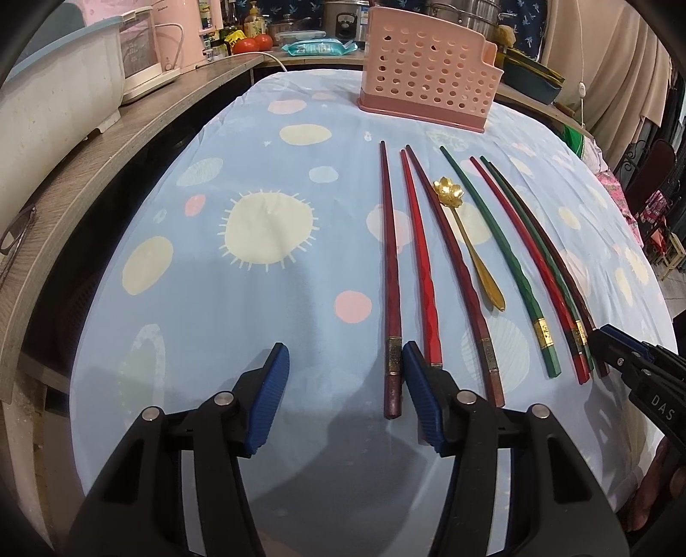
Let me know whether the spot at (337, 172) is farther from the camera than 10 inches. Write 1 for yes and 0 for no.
0
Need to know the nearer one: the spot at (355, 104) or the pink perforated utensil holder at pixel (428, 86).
the pink perforated utensil holder at pixel (428, 86)
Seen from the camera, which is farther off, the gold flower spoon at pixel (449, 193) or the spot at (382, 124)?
the spot at (382, 124)
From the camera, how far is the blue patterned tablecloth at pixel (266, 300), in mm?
137 millimetres
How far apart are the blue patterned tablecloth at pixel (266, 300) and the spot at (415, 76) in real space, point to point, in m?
0.305 metres
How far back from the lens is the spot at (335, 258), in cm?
15.5 centimetres
